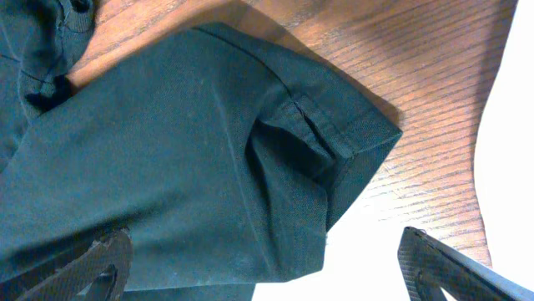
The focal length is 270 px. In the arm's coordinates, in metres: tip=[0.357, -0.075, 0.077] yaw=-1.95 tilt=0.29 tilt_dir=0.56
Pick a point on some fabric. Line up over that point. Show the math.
Fabric: pixel (215, 150)
Where the gripper would land: (293, 176)
Gap right in the picture ~ -0.053 m
Gap up in the picture ~ 0.011 m
Picture right, in the arm's axes = (cos(yaw), sin(yaw)) = (cos(-1.95), sin(-1.95)) = (-0.370, -0.929)
Picture up, in the arm's axes = (-sin(yaw), cos(yaw)) = (0.929, -0.370)
Move = gap right * picture right + gap up * picture up = -0.053 * (-0.370, -0.929) + 0.011 * (0.929, -0.370) = (0.030, 0.045) m
New position = tip + move = (0.357, -0.075) + (0.030, 0.045) = (0.387, -0.030) m
Distance to move = sqrt(0.030**2 + 0.045**2) = 0.054 m
Already lined up (within 0.02 m)? 0.054 >= 0.02, so no
